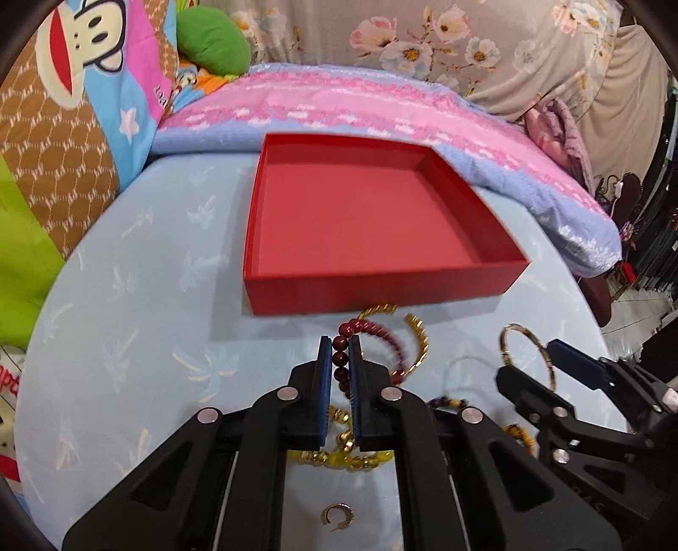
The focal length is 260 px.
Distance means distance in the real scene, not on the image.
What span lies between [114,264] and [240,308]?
155mm

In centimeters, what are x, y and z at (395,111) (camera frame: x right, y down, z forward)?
(12.9, -37.5, 50.3)

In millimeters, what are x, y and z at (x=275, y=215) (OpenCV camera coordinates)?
(-65, -60, 256)

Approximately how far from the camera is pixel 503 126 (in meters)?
0.795

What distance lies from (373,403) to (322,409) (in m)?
0.015

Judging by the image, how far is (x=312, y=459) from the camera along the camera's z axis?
127mm

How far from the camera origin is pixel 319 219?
26.2 cm

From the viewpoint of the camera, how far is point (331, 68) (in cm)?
79.8

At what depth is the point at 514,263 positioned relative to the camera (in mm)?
186

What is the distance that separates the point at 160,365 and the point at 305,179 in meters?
0.259

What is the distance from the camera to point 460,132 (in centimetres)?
49.9

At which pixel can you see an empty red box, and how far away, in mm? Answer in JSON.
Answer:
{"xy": [360, 293], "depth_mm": 177}

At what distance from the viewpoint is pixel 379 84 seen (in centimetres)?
72.3

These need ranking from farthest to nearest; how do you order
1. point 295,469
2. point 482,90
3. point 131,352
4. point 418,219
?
1. point 482,90
2. point 418,219
3. point 131,352
4. point 295,469

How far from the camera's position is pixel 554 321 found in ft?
0.714

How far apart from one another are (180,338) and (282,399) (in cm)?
14.0

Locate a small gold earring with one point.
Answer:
(337, 515)

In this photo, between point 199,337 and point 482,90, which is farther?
point 482,90

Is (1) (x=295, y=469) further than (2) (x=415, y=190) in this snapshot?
No

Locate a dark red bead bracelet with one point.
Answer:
(342,368)
